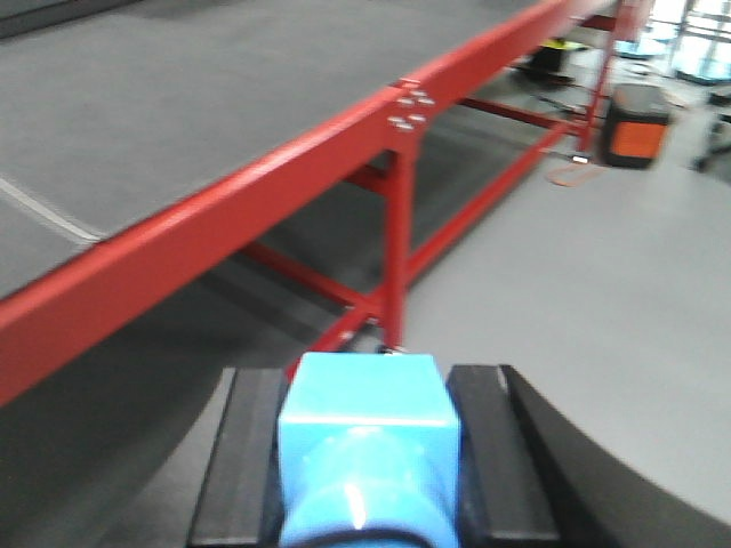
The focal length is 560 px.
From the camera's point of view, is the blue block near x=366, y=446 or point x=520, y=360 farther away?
point x=520, y=360
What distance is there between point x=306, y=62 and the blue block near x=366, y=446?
It comes to 107.7 centimeters.
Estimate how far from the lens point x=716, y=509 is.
122.9 centimeters from the camera.
